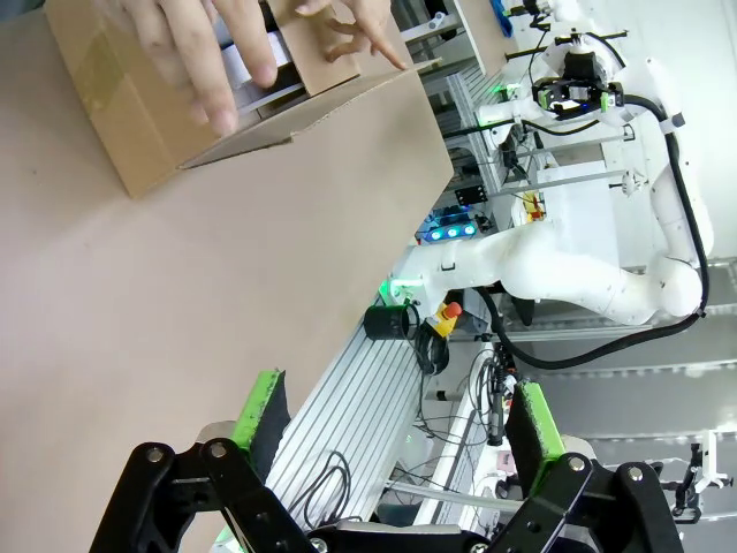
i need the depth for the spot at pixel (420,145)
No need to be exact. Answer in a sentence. Its depth is about 36 in.
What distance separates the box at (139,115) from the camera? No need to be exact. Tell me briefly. Roughly 12 in.
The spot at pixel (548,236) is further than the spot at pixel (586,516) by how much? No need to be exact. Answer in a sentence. I'd say 29 in.
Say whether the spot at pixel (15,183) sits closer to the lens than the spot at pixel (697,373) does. Yep
